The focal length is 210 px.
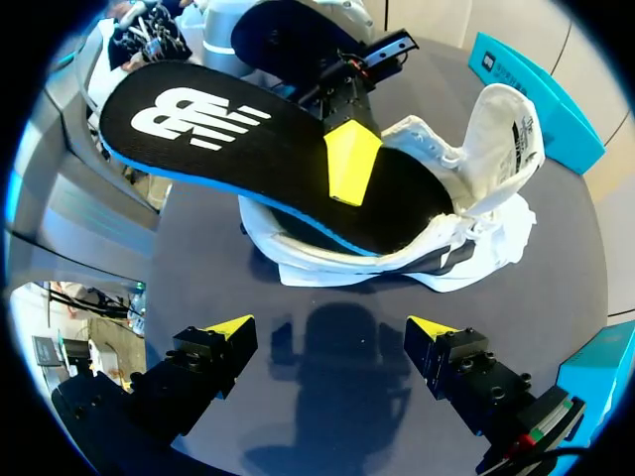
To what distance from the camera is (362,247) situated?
4.24 inches

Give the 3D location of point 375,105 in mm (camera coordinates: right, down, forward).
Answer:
(70, -219, 273)

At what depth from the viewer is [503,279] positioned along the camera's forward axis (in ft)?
0.601

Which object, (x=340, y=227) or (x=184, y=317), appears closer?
(x=340, y=227)

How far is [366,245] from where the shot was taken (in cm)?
10.8

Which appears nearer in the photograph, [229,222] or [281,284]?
[281,284]

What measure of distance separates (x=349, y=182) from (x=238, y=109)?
0.199 ft

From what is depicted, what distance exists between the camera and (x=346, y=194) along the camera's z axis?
9.7 cm

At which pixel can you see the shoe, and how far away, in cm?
[466, 243], 13.3 cm

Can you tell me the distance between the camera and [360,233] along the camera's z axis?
0.350 ft

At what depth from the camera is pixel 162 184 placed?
127.3cm

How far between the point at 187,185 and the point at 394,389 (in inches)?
14.88

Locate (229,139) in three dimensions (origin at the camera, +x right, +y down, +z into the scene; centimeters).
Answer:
(-3.8, -3.9, 6.4)

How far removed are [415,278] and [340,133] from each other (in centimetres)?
14.7

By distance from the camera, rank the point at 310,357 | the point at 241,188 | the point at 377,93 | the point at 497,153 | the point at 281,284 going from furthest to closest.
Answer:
the point at 377,93
the point at 281,284
the point at 310,357
the point at 497,153
the point at 241,188

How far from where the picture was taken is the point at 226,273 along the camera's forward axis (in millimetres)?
211

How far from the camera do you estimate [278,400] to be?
16.7cm

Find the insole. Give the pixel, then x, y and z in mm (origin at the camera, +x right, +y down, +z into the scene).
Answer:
(229, 149), at (-37, -34, 64)

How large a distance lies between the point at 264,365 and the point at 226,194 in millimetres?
209
